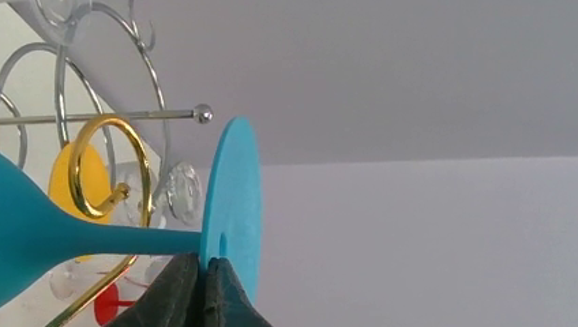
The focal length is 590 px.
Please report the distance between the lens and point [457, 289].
100.8cm.
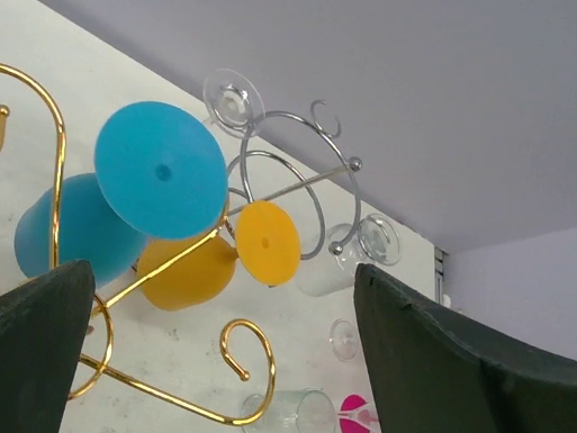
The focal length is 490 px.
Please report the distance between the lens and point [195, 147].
26.1cm.
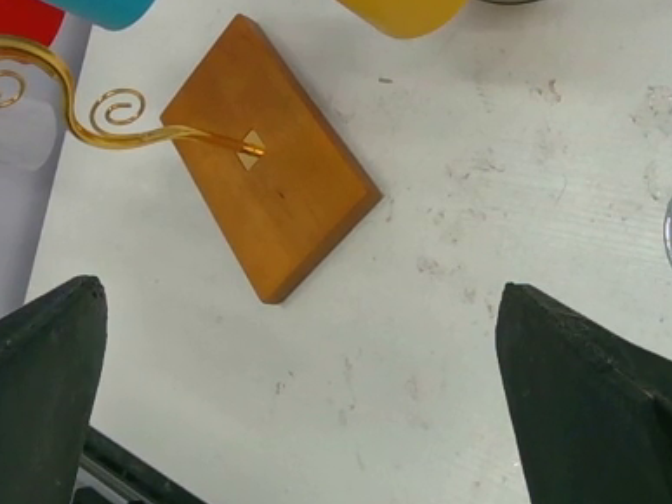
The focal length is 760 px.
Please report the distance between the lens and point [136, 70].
72.2cm.
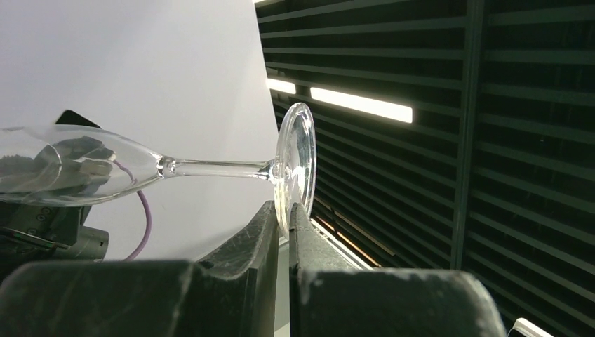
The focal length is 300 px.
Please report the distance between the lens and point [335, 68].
251.6cm.
